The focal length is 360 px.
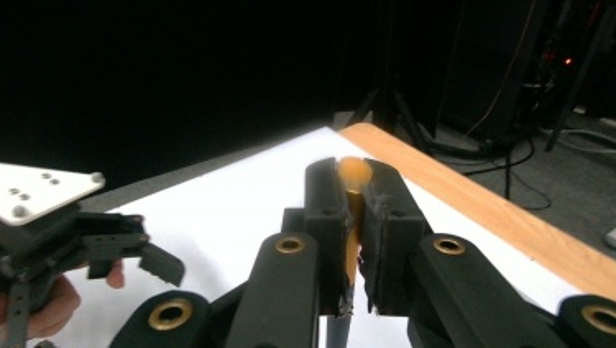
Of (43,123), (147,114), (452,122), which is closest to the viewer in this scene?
(43,123)

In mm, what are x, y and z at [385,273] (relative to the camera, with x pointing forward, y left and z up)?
(77, -17, -22)

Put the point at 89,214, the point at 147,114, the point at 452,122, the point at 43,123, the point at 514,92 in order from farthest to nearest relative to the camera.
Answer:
the point at 452,122 > the point at 514,92 > the point at 147,114 > the point at 43,123 > the point at 89,214

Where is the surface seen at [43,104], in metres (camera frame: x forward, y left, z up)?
(1.034, 0.763, 0.202)

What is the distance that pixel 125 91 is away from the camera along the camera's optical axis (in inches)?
44.44

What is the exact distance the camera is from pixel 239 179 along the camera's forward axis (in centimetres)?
56.0

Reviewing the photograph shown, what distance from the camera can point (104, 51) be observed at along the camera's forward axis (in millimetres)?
1039

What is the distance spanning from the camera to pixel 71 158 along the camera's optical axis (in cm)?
115.6

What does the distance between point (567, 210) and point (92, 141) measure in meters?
1.724

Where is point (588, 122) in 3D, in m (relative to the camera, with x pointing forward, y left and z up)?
(1.847, -1.484, 0.273)

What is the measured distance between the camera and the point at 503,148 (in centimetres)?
164.7

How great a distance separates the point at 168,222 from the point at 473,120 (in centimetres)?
153.2

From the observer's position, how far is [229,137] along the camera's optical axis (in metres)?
1.416

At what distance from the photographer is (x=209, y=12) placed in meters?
1.128

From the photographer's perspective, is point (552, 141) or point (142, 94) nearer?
point (142, 94)

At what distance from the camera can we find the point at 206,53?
119.4 centimetres

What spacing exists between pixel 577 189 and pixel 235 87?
4.706ft

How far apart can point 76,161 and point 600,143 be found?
2236 millimetres

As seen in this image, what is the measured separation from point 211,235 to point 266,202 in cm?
9.1

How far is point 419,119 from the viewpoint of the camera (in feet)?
5.270

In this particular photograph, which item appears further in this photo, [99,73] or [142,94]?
[142,94]

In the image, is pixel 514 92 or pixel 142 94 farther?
pixel 514 92

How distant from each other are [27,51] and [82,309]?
887 millimetres
